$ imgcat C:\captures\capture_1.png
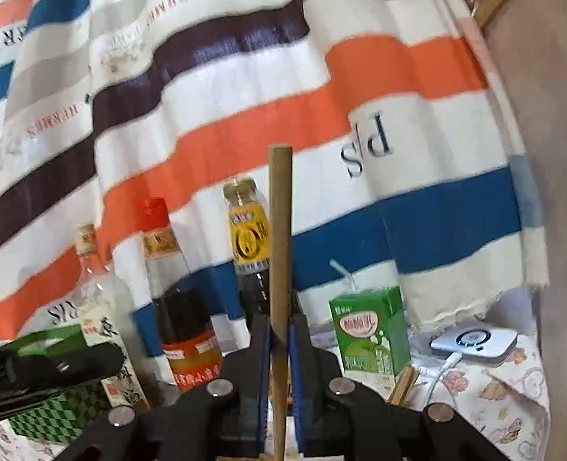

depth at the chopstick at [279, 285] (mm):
105
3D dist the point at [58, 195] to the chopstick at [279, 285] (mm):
413
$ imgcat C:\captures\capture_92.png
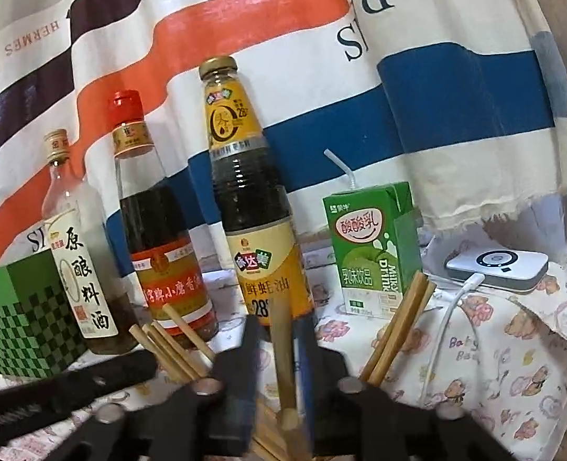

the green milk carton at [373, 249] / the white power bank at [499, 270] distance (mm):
116
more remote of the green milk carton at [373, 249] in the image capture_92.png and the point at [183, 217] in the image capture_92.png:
point at [183, 217] in the image capture_92.png
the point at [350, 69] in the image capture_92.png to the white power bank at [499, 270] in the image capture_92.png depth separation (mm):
35
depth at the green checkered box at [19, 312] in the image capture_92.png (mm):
240
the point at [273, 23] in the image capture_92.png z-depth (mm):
250
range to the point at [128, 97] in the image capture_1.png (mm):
348
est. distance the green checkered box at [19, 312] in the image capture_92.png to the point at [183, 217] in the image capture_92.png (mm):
207
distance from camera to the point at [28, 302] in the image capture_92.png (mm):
249
